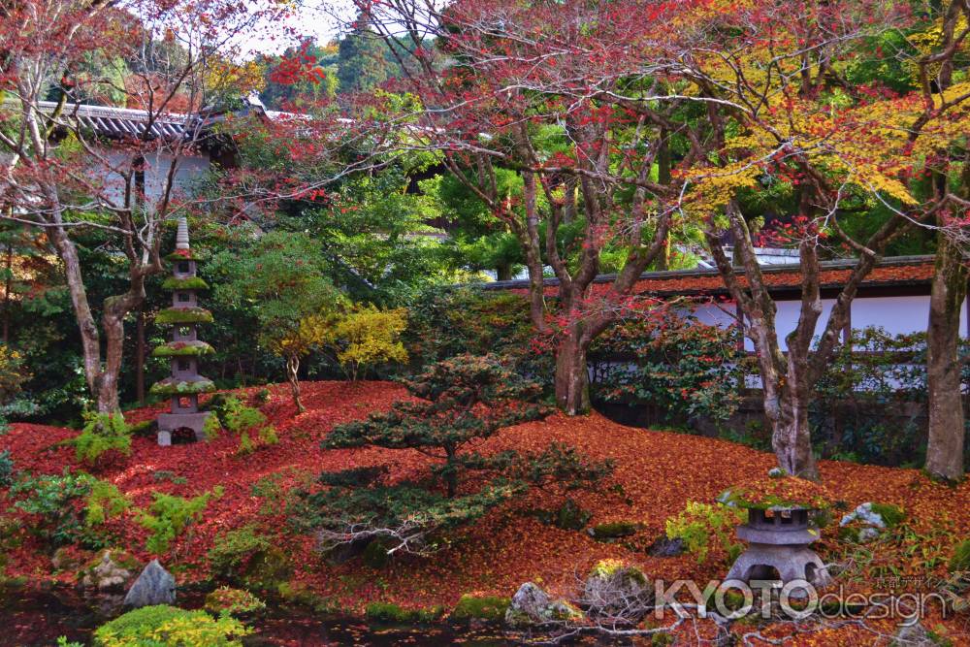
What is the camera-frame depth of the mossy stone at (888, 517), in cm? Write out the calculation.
Opposite edges: (873, 510), (904, 510)
Actual span across the view ≈ 32.0 cm
Span in the image = 904 − 873 = 31 px
Focal length ≈ 830 px
Distance = focal length × actual span ÷ span in the image = 830 × 32.0 ÷ 31 = 856.8 cm
